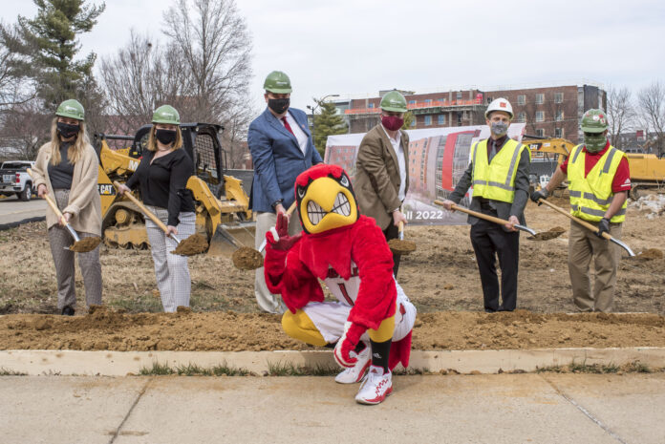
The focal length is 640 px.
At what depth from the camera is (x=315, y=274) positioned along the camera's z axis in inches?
146

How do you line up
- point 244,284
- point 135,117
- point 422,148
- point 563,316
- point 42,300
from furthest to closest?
point 135,117
point 422,148
point 244,284
point 42,300
point 563,316

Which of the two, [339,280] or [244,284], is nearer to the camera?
[339,280]

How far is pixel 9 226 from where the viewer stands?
14.4 m

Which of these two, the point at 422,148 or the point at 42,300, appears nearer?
the point at 42,300

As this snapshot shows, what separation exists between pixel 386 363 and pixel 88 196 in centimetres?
329

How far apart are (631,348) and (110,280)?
20.7 feet

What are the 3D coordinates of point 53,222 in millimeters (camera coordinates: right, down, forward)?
(-2453, 8, 5586)

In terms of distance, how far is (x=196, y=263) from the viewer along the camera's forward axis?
9.98 meters

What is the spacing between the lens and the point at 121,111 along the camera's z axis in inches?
1148

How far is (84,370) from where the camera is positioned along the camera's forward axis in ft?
13.6

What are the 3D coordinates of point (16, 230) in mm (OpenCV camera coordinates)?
(-6974, 190, 14055)

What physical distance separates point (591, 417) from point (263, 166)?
3.13 m

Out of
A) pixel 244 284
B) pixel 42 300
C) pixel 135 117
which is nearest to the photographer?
pixel 42 300

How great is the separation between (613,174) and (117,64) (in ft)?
91.1

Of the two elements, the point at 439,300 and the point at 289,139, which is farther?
the point at 439,300

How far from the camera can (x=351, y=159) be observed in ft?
39.7

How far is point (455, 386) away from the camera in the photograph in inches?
155

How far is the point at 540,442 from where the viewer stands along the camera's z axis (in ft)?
10.1

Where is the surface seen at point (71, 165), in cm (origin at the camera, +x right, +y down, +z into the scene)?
(-233, -50, 568)

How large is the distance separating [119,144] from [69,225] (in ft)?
95.3

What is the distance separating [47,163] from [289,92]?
2.30 m

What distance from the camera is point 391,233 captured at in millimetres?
5684
